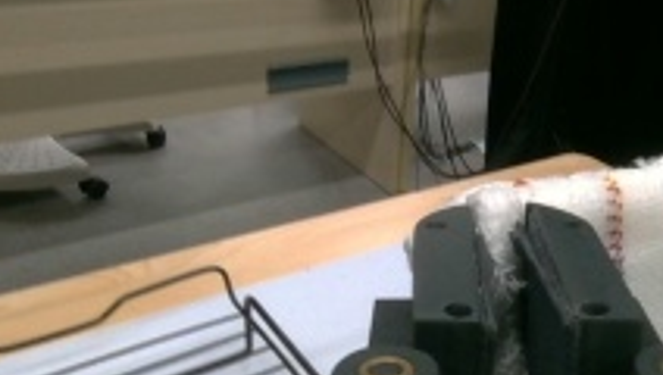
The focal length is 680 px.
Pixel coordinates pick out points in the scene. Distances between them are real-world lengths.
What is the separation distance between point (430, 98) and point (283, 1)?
51.5 centimetres

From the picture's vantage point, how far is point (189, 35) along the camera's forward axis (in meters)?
1.482

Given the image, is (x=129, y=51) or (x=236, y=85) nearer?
(x=129, y=51)

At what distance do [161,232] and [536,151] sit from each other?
929mm

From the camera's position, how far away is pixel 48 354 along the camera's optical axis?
424 millimetres

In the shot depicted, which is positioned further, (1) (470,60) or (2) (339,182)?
(2) (339,182)

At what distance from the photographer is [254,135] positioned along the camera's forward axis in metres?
2.253

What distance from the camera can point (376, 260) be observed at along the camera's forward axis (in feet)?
1.687

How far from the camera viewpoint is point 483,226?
0.098 meters

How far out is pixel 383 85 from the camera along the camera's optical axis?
1749 millimetres

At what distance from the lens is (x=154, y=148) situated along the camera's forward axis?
214.5 cm

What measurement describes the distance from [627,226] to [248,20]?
4.857 feet

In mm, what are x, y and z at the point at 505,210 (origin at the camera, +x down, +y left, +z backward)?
(3, -26, -98)

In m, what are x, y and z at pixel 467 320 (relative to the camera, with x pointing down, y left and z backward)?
(0.015, -0.016, -0.077)

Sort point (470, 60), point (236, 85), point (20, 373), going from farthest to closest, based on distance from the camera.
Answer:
point (470, 60) > point (236, 85) > point (20, 373)

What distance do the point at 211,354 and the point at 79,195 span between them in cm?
155.8

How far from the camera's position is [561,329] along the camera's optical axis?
0.074m

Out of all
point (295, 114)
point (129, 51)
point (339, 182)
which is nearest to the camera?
point (129, 51)

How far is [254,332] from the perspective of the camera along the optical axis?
43.7 centimetres

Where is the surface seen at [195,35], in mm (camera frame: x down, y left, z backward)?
(-315, 275, -1489)

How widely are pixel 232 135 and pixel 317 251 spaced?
1726 millimetres

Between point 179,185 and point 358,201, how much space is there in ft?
1.592

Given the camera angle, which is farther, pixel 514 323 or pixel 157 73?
pixel 157 73
